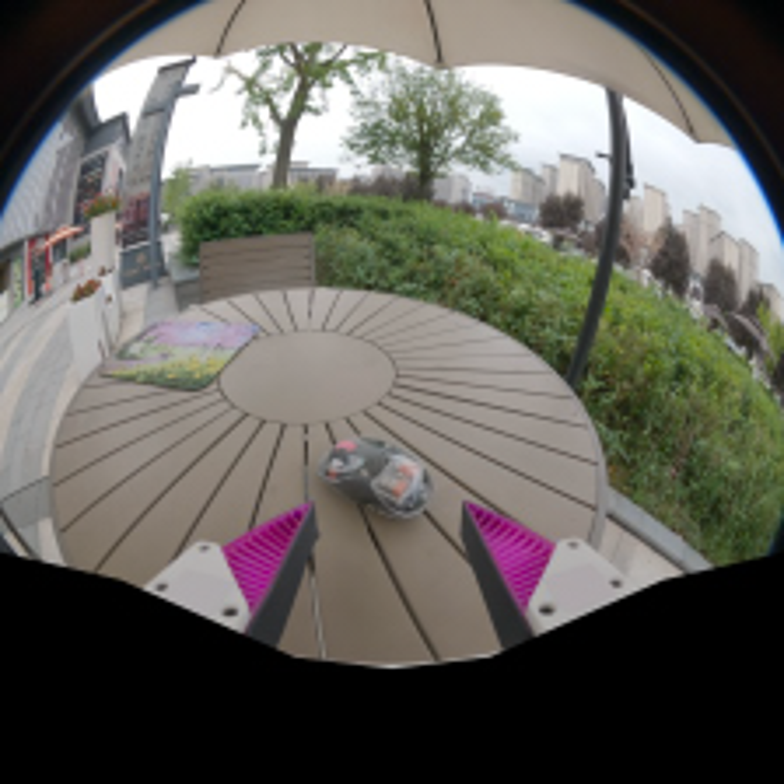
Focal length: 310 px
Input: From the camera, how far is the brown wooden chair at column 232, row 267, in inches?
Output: 40.6 in
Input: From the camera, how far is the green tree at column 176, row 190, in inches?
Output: 128.0 in
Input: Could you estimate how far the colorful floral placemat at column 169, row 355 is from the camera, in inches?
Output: 15.9 in
